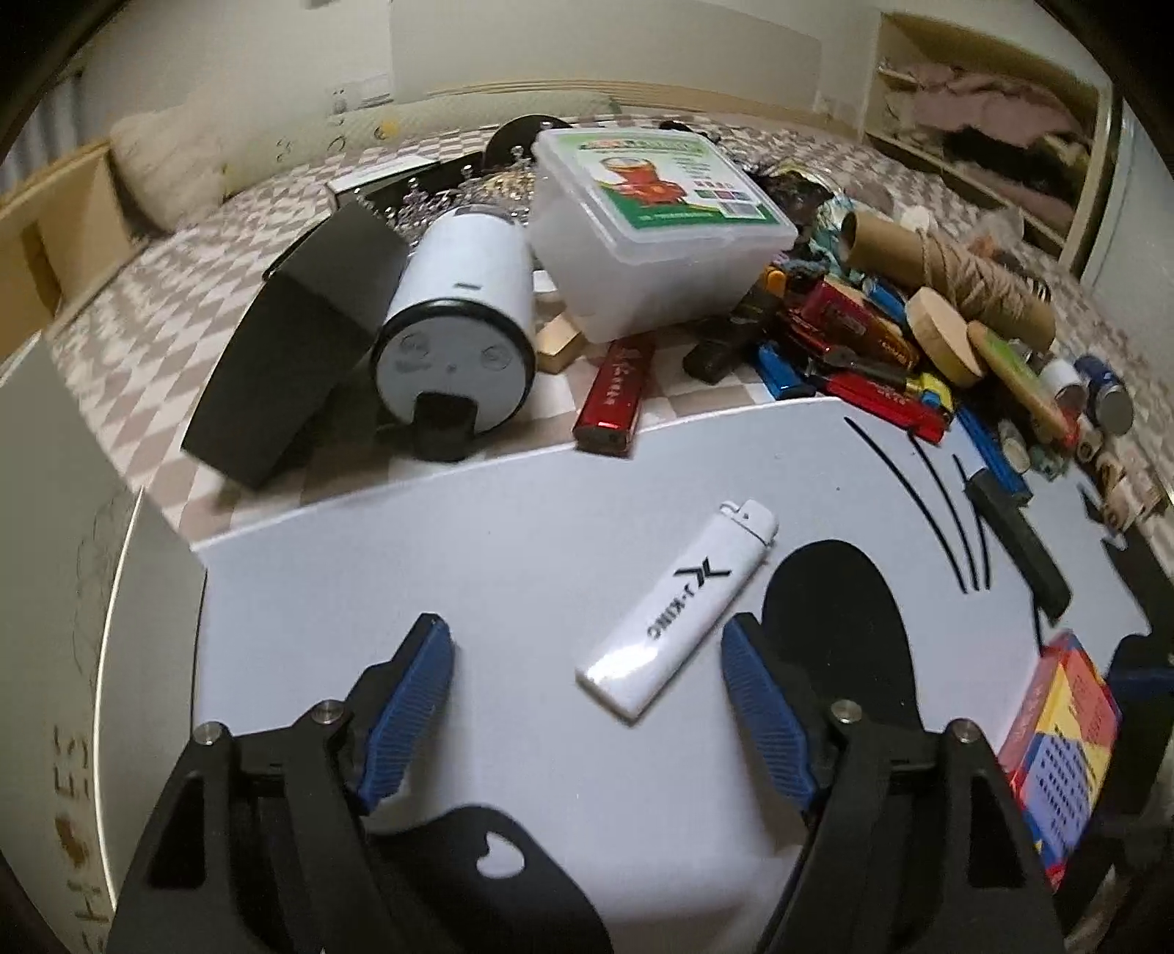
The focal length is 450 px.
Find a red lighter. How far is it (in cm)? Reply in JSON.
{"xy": [605, 425], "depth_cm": 15.9}
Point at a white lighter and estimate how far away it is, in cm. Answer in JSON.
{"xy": [629, 667], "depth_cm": 11.4}
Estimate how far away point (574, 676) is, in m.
0.12
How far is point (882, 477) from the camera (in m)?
0.16
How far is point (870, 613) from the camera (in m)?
0.12
